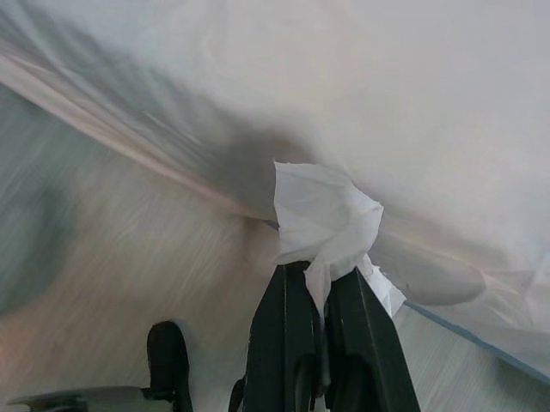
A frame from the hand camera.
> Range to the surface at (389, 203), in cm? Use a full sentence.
Along the camera's viewing axis, the surface at (389, 203) is 20.4 cm out.
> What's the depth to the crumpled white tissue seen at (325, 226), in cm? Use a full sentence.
The crumpled white tissue seen at (325, 226) is at a depth of 8.9 cm.
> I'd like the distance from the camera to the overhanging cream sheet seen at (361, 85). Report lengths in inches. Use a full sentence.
In camera coordinates, the overhanging cream sheet seen at (361, 85) has a depth of 8.2 in.
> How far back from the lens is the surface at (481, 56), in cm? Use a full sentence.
The surface at (481, 56) lies at roughly 21.1 cm from the camera.
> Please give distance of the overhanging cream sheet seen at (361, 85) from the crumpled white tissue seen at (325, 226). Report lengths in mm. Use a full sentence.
The direct distance between the overhanging cream sheet seen at (361, 85) and the crumpled white tissue seen at (325, 226) works out to 147 mm.
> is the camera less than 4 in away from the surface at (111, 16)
no
